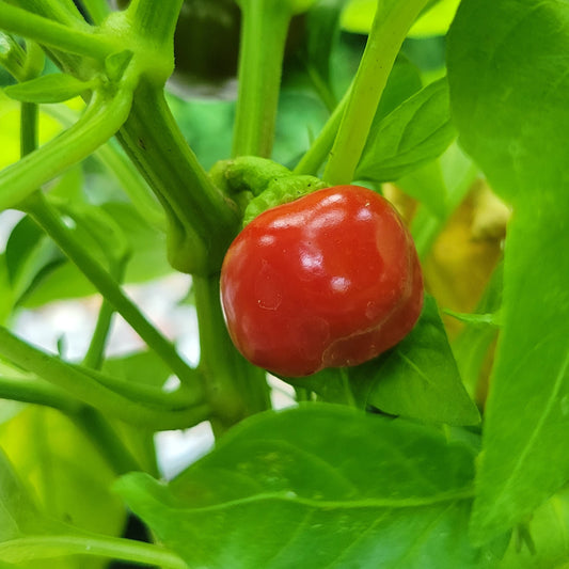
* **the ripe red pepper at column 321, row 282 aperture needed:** 28mm.
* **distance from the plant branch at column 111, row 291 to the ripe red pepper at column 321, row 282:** 54mm.
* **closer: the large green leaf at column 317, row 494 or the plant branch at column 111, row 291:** The large green leaf.
